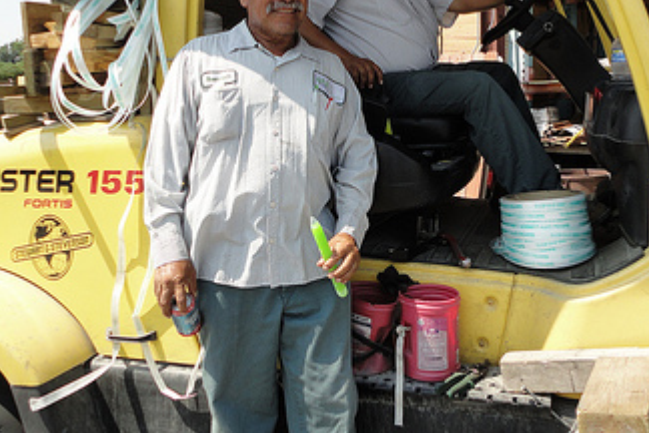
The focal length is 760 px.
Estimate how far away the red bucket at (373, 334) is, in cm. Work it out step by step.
Edges: (373, 281), (373, 375)
True size ≈ 31.0 cm
Size in pixels = 375 − 281 = 94 px
Distance = focal length × true size / size in pixels = 760 × 31.0 / 94 = 250.6 cm
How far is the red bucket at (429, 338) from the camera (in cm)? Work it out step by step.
Edges: (429, 283), (429, 382)
True size ≈ 30.9 cm
Size in pixels = 382 − 283 = 99 px
Distance = focal length × true size / size in pixels = 760 × 30.9 / 99 = 237.2 cm
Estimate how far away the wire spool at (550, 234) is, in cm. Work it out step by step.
Edges: (491, 245), (595, 245)
True size ≈ 34.0 cm
Size in pixels = 595 − 491 = 104 px
Distance = focal length × true size / size in pixels = 760 × 34.0 / 104 = 248.5 cm
